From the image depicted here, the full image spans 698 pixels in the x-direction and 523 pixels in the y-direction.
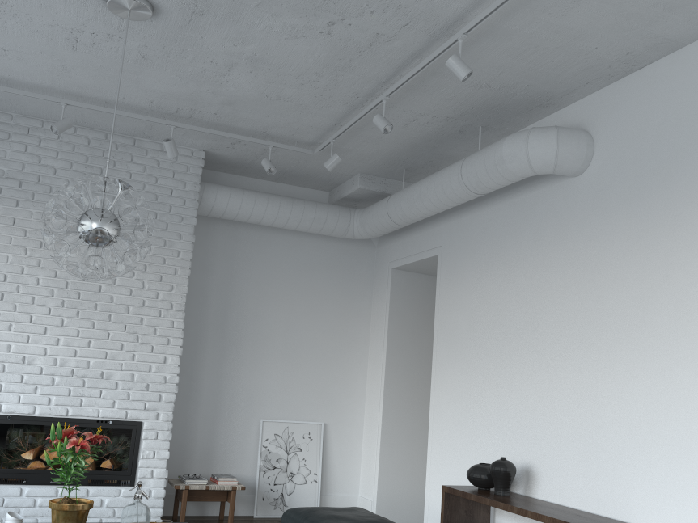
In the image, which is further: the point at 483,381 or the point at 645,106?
the point at 483,381

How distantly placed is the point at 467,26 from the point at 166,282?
3.50 meters

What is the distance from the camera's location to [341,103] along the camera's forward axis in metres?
5.14

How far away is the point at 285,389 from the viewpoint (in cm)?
700

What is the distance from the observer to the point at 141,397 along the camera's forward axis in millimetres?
5922

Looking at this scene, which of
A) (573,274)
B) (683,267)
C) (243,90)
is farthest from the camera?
(243,90)

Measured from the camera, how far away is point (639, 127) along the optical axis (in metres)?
4.20

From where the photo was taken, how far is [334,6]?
385 cm

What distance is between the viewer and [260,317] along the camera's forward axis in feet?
23.0

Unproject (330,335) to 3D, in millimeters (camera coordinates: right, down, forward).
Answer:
(-187, 752, 7256)

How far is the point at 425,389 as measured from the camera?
713 cm

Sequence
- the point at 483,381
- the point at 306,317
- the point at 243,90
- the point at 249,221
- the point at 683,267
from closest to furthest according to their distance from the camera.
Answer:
the point at 683,267 < the point at 243,90 < the point at 483,381 < the point at 249,221 < the point at 306,317

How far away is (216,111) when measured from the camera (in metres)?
5.49

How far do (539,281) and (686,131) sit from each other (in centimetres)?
143

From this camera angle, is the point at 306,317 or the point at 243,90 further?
the point at 306,317

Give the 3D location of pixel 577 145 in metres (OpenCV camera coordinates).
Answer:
(1.45, -0.73, 4.52)

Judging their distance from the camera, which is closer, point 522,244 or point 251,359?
point 522,244

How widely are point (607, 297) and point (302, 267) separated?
3606mm

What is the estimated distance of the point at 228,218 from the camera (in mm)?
6662

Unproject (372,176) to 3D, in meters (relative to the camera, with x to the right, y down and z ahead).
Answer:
(0.22, -0.80, 6.79)

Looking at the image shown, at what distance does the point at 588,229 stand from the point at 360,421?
11.8ft

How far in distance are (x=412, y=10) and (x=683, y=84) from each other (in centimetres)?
155

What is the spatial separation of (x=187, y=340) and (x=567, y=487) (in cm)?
375
